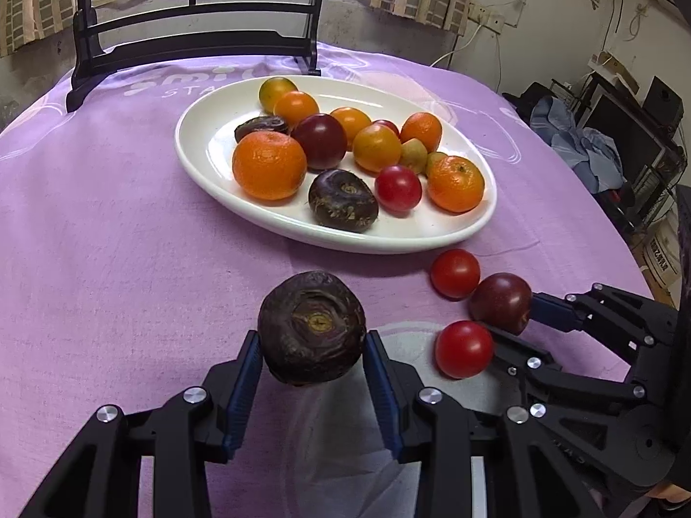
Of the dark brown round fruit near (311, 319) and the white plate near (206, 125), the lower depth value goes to the dark brown round fruit.
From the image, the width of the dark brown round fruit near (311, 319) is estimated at 4.1 cm.
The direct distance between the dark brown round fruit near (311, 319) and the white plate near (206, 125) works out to 19.2 cm.
